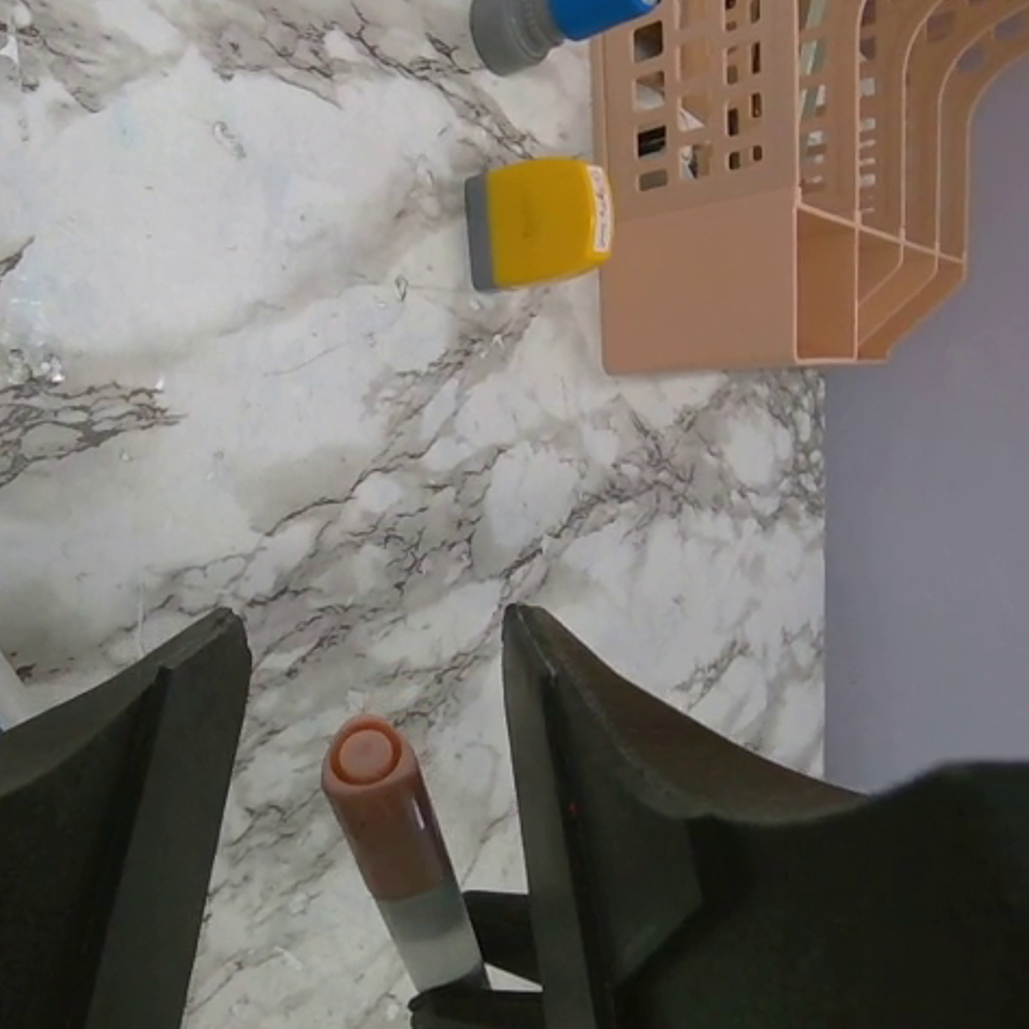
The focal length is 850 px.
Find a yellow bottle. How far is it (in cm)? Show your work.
Pixel: (539, 213)
Edge pixels: (469, 231), (611, 209)
Size in pixels = sqrt((611 - 469)^2 + (231 - 209)^2) = 144 px
Physical size ≈ 5.4 cm
Distance = focal length * physical size / size in pixels = 850 * 5.4 / 144 = 31.9 cm
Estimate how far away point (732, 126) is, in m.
0.353
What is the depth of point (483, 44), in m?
0.322
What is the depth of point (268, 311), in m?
0.259
